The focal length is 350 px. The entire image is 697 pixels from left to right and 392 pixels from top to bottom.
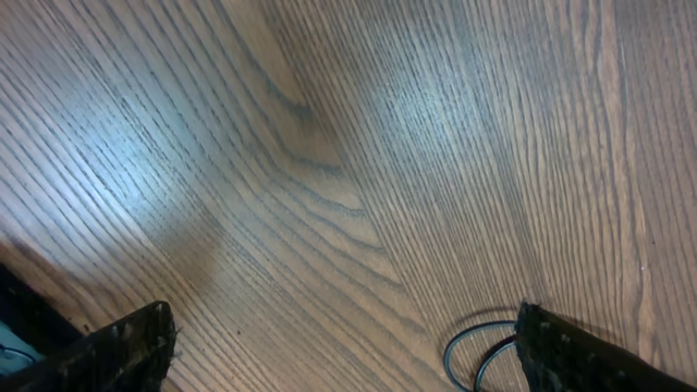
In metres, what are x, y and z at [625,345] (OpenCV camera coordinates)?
(0.223, 0.120, 0.283)

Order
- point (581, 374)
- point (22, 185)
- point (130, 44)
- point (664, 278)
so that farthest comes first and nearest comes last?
point (664, 278)
point (22, 185)
point (130, 44)
point (581, 374)

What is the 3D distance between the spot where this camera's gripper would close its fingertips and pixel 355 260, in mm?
132

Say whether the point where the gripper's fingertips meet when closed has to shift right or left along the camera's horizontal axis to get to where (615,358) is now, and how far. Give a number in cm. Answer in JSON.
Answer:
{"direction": "right", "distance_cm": 5.0}

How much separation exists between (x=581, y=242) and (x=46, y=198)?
32.8 cm

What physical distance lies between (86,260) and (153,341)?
0.551 feet

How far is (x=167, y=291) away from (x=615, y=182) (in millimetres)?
292

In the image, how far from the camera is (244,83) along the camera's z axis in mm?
179

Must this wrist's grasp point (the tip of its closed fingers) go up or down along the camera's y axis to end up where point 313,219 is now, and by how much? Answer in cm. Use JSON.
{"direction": "up", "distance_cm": 2.0}

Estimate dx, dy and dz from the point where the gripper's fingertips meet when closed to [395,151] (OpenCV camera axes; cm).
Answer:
(2.7, -5.9, 10.5)

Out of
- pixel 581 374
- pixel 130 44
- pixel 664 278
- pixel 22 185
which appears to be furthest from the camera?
pixel 664 278

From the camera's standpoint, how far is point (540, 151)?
0.680 ft

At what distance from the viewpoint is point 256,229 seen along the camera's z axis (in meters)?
0.21

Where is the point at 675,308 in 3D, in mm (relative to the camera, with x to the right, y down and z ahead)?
(251, 86, 270)

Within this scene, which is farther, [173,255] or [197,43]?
[173,255]

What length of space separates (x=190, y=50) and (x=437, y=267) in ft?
0.63

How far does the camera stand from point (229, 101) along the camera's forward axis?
18.2 centimetres

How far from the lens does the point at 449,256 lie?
23.2 cm

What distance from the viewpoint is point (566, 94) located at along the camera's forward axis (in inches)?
7.65

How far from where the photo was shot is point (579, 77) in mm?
191

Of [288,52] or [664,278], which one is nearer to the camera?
[288,52]

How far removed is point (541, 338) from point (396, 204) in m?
0.13

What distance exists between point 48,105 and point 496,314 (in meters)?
0.30

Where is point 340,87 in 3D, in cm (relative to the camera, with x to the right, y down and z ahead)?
(-0.5, -5.7, 18.3)

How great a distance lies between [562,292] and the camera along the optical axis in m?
0.25

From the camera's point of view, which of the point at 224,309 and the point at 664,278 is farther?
the point at 664,278

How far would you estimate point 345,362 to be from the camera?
264 mm
